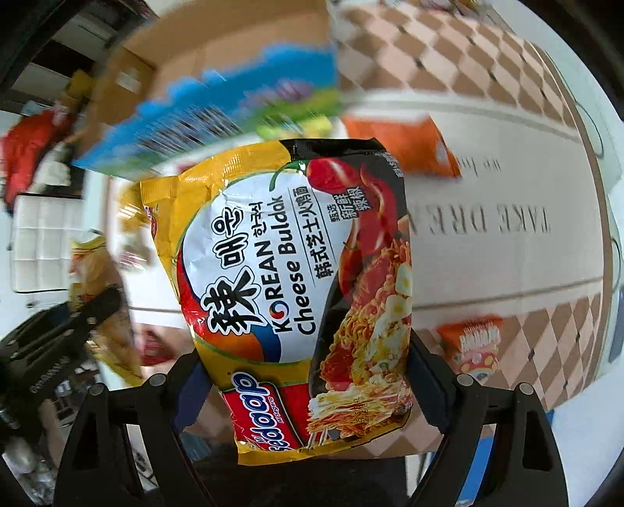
<question>How long would a straight line from pixel (127, 157) to pixel (260, 458) be? Use mm.</question>
<answer>Roughly 317mm in a straight line.</answer>
<question>Pixel (286, 347) is it farther from camera than pixel (127, 157)?</question>
<answer>no</answer>
<question>What's the range from the camera to pixel (260, 458)? Use mm.</question>
<answer>The depth is 95mm.</answer>
<question>Tell which is farther away: pixel (434, 101) or pixel (170, 201).</question>
<answer>Pixel (434, 101) is deeper.</answer>
<question>Which has the lower depth value, pixel (286, 89) or pixel (339, 408)?</question>
<answer>Pixel (339, 408).</answer>
<question>Report the point-to-point distance between pixel (286, 89) and pixel (339, 408). Use mm.</question>
<answer>roughly 214mm</answer>
